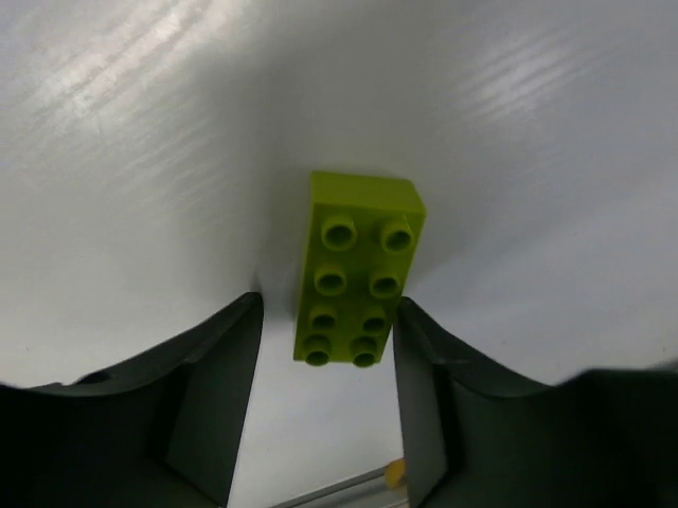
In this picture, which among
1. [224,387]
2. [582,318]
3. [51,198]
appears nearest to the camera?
[224,387]

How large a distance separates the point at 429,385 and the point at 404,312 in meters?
0.044

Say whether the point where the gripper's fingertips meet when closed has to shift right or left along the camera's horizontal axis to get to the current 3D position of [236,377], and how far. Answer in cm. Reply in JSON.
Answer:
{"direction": "left", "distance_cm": 2.1}

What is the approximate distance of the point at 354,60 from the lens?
10.7 centimetres

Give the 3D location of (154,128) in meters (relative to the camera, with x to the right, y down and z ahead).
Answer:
(-0.050, -0.035, 0.113)

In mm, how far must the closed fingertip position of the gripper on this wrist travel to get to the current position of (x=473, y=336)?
70

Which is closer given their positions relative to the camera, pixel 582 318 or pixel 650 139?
pixel 650 139

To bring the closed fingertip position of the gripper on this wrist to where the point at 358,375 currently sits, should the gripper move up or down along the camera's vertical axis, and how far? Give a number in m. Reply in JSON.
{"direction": "down", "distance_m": 0.035}

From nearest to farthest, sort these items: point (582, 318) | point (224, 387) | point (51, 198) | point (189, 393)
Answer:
point (189, 393), point (224, 387), point (51, 198), point (582, 318)

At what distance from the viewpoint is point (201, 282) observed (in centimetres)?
14.5

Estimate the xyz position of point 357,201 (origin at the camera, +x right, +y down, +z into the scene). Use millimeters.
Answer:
(5, -15, 112)

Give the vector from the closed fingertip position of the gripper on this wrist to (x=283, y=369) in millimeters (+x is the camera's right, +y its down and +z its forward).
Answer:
(-18, 31, 27)

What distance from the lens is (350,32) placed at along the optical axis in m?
0.103

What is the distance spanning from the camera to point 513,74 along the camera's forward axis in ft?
0.369

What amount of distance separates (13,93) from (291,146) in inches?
2.81

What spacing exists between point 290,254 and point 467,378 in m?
0.081

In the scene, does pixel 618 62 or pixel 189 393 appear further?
pixel 618 62

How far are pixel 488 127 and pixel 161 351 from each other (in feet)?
0.347

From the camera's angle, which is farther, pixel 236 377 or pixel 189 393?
pixel 236 377

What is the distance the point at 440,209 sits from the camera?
0.446ft

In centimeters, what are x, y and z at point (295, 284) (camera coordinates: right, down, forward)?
(-1.6, 0.9, 15.0)

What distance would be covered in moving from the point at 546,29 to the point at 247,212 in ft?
0.318

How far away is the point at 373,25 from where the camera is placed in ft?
0.337

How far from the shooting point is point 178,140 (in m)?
0.115

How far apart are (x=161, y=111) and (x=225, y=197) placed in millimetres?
29

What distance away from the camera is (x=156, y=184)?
0.401 feet

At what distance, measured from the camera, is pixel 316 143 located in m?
0.119
